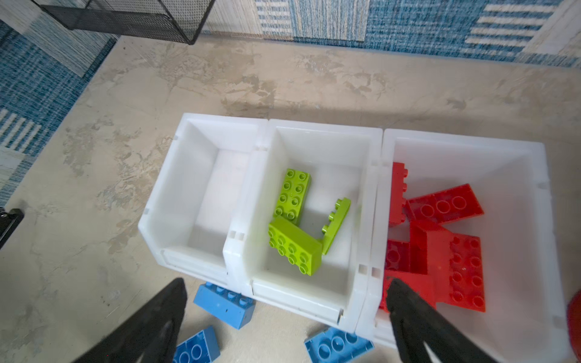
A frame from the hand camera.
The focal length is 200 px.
Question: Horizontally in the photo, is the path from the thin green lego at pixel (336, 224) to the blue lego at pixel (196, 348) to the right or to the left?
Answer: left

Question: Does the thin green lego at pixel (336, 224) need to move down or up in the image so that it reaches the blue lego at pixel (196, 348)?
Answer: down

Question: Does a forward translation of 30 cm leave the gripper's fingertips short of the point level with the thin green lego at pixel (336, 224)? Return a boolean.
Answer: False

